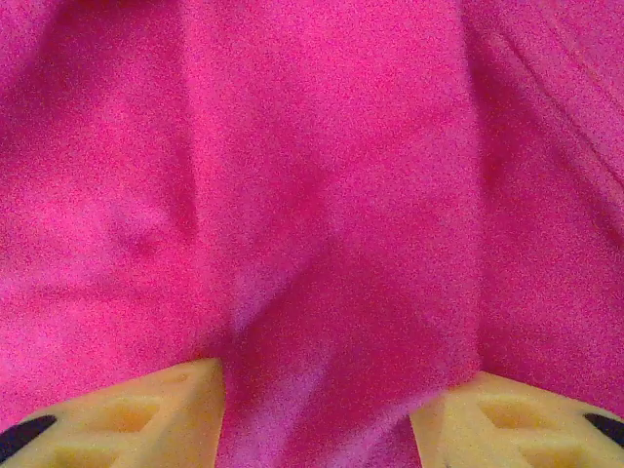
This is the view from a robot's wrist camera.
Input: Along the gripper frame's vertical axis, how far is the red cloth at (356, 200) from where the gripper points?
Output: up 4.4 centimetres
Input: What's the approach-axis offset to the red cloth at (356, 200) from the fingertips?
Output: 0.5 centimetres
